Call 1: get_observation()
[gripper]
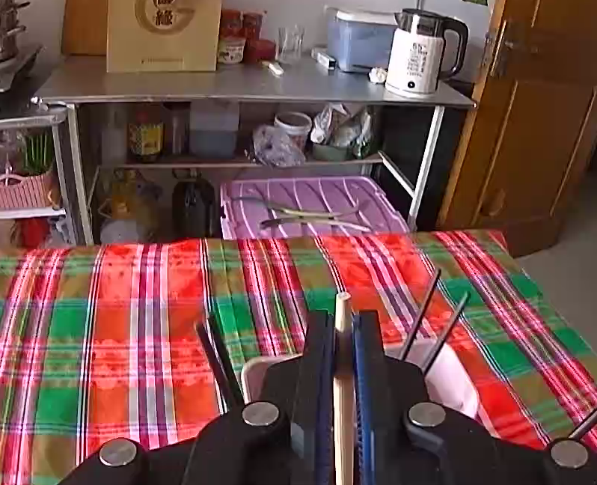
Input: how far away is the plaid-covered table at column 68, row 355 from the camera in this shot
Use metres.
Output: 0.43
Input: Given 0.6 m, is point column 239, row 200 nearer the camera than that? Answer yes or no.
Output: No
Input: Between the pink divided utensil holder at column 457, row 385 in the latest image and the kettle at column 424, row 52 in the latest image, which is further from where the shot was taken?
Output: kettle
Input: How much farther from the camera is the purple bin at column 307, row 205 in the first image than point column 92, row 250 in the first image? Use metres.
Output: 0.86
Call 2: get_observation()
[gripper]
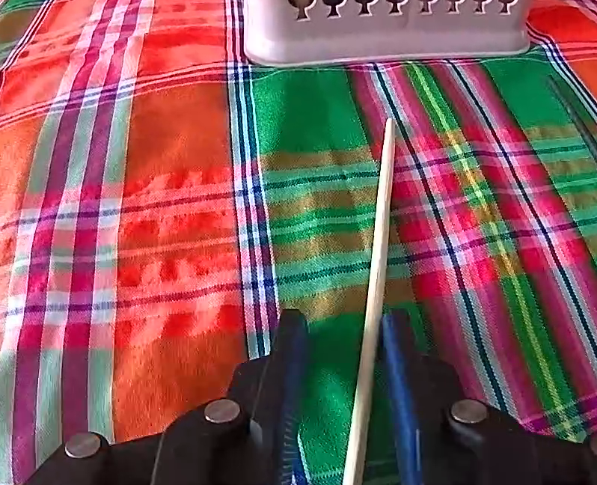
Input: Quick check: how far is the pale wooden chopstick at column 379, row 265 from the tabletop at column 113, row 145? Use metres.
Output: 0.11
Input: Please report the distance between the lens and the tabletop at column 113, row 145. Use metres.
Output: 0.17
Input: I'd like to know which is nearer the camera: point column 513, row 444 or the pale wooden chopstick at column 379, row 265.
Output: point column 513, row 444
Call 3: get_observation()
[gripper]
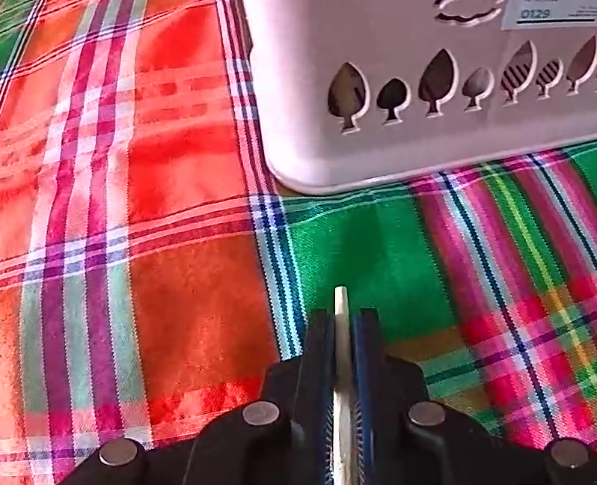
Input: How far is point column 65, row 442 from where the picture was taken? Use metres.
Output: 0.12
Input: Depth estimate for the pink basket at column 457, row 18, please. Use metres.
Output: 0.11
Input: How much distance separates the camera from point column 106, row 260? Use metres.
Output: 0.15
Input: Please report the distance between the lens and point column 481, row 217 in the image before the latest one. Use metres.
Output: 0.15
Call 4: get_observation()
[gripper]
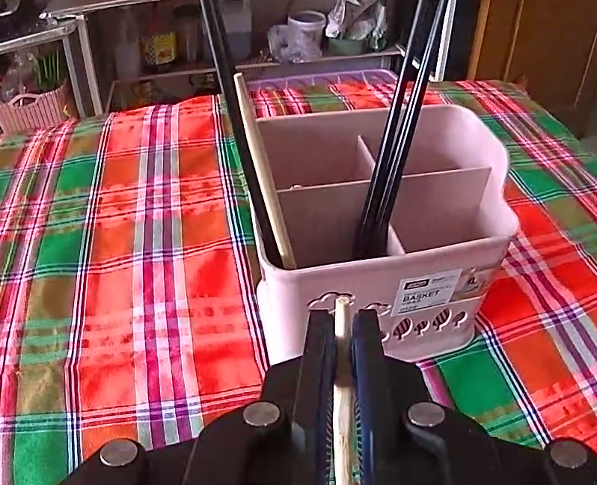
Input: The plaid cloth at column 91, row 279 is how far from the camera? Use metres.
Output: 0.35
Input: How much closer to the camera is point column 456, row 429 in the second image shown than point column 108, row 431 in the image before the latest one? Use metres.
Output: 0.04
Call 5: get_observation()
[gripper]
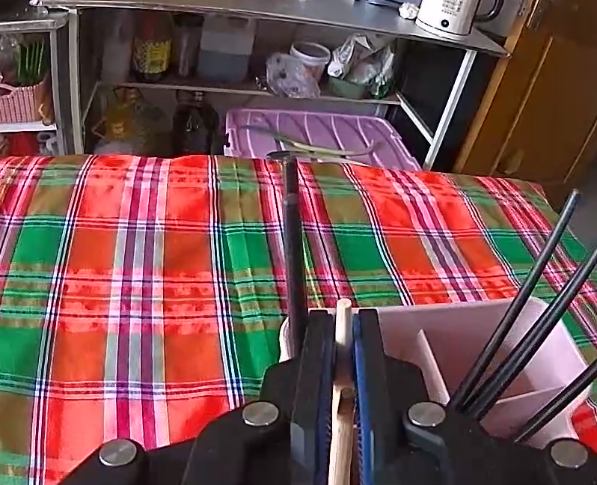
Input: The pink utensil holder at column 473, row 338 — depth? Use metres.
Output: 0.23
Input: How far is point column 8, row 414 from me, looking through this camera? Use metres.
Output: 0.25
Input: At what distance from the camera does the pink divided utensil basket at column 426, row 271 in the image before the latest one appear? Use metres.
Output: 0.24
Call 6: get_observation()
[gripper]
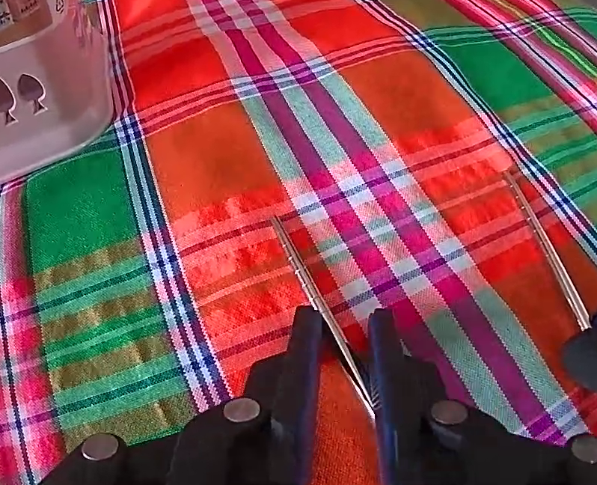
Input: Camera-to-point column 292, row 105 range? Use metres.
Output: 0.18
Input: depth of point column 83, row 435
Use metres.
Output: 0.11
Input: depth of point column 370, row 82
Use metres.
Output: 0.18
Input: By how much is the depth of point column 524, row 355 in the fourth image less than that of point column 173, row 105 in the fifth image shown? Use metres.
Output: 1.12
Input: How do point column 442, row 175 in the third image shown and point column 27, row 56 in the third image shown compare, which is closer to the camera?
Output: point column 442, row 175 in the third image shown
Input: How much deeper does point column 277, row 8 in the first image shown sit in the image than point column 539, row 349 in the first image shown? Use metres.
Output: 0.88
